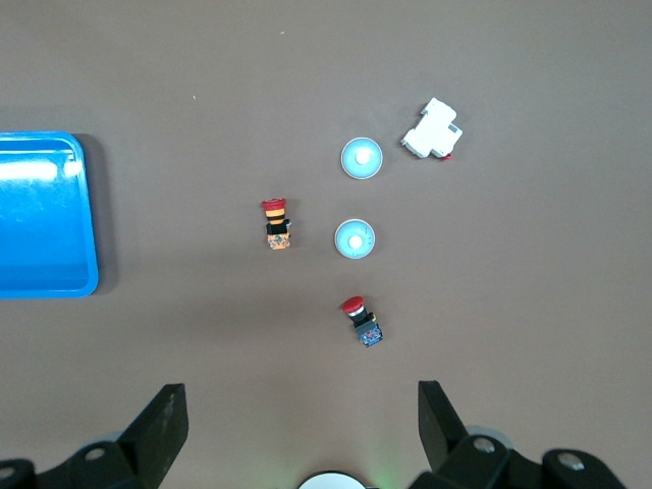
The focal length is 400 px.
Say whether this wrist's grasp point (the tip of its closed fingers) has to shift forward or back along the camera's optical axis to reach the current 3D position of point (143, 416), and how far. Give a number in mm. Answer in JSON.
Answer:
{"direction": "back", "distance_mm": 40}

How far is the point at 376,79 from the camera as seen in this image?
23.68 inches

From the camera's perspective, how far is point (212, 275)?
2.169 feet

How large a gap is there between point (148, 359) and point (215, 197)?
314mm

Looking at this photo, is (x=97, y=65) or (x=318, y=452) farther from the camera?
(x=318, y=452)

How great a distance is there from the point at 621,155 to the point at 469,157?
23.7 centimetres

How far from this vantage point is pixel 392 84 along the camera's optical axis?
1.974ft

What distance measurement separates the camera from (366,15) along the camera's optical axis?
0.585m

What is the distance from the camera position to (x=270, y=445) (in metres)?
0.714

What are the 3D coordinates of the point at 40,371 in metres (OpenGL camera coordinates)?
(-0.516, -0.225, -0.700)

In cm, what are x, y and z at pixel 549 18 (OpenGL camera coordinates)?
(32.8, 33.6, -57.7)

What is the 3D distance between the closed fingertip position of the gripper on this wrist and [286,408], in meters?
0.586

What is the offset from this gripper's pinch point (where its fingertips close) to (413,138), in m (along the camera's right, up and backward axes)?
(0.136, 0.219, -0.418)

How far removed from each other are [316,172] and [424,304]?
0.281 metres

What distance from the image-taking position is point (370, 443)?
70.8 cm

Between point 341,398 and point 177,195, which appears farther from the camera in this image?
point 341,398

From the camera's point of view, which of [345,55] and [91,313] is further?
[91,313]

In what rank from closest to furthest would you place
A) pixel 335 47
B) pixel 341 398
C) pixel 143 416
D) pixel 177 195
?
pixel 143 416
pixel 335 47
pixel 177 195
pixel 341 398

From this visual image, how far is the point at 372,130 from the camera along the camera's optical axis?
0.615m

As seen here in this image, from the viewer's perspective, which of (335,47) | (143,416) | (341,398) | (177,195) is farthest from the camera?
(341,398)

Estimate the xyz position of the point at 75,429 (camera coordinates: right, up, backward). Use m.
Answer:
(-0.465, -0.338, -0.719)

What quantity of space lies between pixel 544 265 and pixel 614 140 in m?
0.219

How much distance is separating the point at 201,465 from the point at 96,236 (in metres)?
0.454

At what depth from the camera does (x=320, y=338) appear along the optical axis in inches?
26.60

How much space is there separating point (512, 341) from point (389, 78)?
0.477m

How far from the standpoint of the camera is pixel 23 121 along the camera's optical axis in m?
0.623

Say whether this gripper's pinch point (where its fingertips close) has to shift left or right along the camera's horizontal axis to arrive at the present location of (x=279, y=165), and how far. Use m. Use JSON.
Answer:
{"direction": "left", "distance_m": 0.066}
